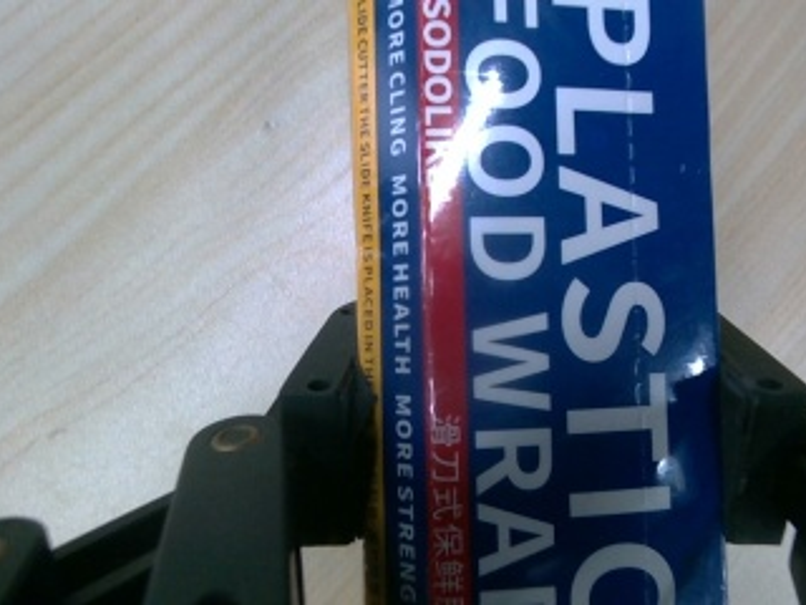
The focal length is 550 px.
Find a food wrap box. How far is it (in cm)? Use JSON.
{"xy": [537, 288], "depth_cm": 6.3}
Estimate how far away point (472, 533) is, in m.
0.063
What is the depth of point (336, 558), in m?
0.113
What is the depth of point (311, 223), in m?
0.123
